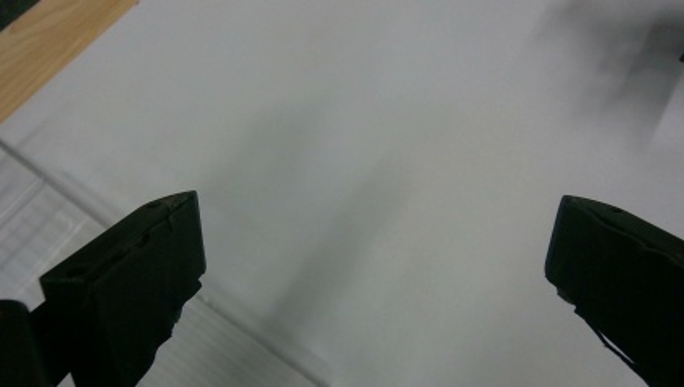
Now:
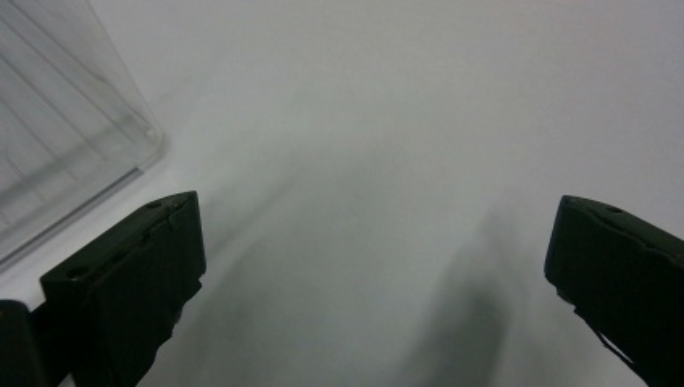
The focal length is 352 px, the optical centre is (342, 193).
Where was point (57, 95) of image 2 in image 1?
[259, 339]
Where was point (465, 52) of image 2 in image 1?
[482, 247]
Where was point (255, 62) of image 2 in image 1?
[360, 287]
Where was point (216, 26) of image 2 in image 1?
[328, 261]
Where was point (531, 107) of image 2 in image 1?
[525, 285]
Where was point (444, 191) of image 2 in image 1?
[480, 359]
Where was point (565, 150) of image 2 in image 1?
[545, 315]
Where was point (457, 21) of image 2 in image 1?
[475, 218]
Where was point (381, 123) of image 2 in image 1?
[440, 319]
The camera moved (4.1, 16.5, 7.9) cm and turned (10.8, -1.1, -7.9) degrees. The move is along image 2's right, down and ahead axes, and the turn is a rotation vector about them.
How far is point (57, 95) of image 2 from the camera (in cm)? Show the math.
In image 1: (259, 339)
Lens distortion: small
With the camera's turn undone = (259, 339) rotated by (-10.8, 1.1, 7.9) degrees = (232, 409)
Disparity in y = 409 - 95 = 314 px
Pixels from centre = 409 - 193 = 216 px
Depth = (focal length · move down - pixels from centre · move ahead) / disparity = (352 · 16.5 - 216 · 7.9) / 314 = (5808 - 1706.4) / 314 = 4101.6 / 314 = 13.1 cm
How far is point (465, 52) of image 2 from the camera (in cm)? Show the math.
In image 1: (482, 247)
Lens distortion: small
With the camera's turn undone = (482, 247) rotated by (-10.8, 1.1, 7.9) degrees = (484, 339)
Disparity in y = 339 - 52 = 287 px
Pixels from centre = 339 - 193 = 146 px
Depth = (focal length · move down - pixels from centre · move ahead) / disparity = (352 · 16.5 - 146 · 7.9) / 287 = (5808 - 1153.4) / 287 = 4654.6 / 287 = 16.2 cm
